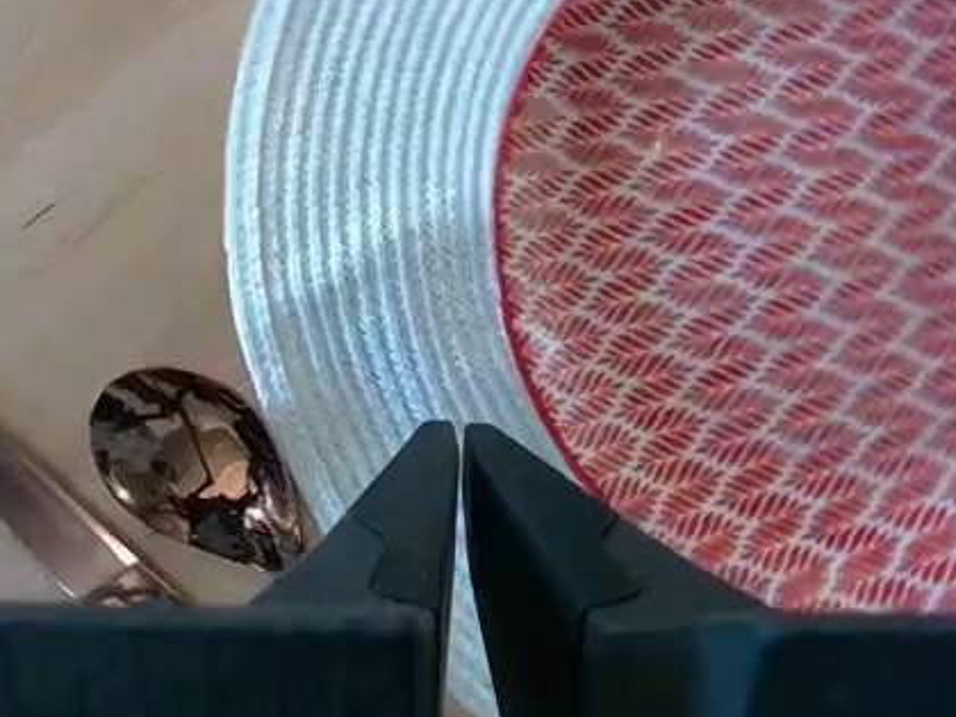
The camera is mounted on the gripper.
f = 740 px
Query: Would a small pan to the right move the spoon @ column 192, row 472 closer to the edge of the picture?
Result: yes
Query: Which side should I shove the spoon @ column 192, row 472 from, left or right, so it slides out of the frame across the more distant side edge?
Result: left
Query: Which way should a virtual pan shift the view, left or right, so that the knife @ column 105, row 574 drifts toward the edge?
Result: right
